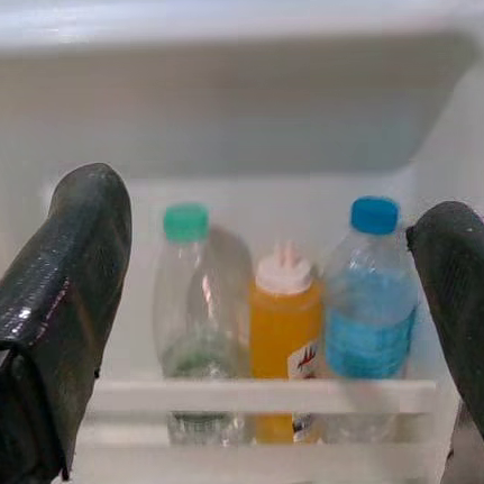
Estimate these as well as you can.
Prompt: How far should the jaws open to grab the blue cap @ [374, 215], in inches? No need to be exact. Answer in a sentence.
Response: To fit around the blue cap @ [374, 215], the fingers should spread 1in.

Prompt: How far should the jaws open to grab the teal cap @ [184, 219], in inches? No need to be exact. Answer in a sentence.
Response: To fit around the teal cap @ [184, 219], the fingers should spread 1in.

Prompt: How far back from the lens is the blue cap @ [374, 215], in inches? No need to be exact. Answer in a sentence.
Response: The blue cap @ [374, 215] sits 10in from the camera.

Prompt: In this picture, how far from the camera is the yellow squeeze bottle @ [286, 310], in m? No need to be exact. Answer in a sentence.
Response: The z-distance from the camera to the yellow squeeze bottle @ [286, 310] is 0.28m.

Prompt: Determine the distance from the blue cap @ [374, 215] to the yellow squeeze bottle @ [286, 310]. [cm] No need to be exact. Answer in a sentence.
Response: The straight-line distance between the blue cap @ [374, 215] and the yellow squeeze bottle @ [286, 310] is 8cm.

